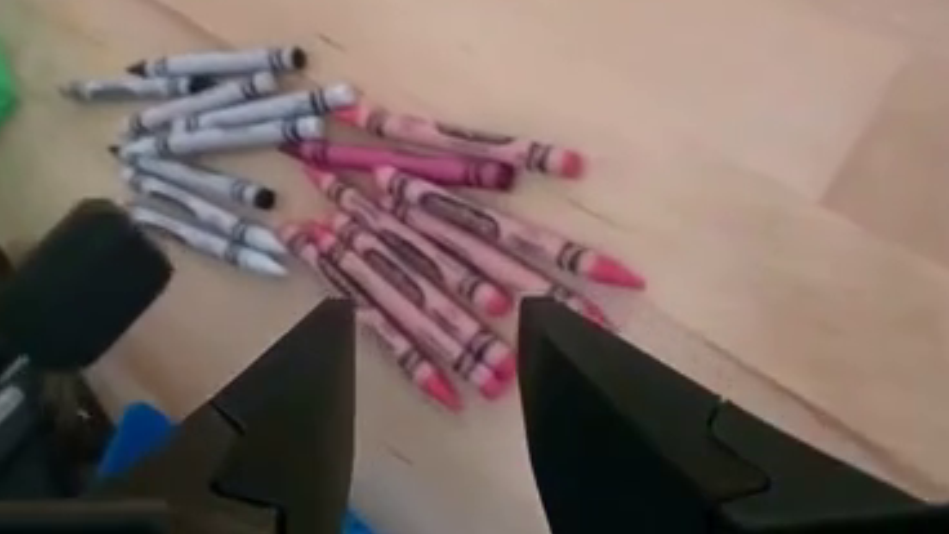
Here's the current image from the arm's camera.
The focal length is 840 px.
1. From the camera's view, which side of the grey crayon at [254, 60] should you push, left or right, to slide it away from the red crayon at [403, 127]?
right
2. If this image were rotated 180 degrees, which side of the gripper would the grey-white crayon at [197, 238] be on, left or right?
right
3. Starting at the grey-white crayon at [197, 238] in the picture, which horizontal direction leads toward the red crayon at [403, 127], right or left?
right
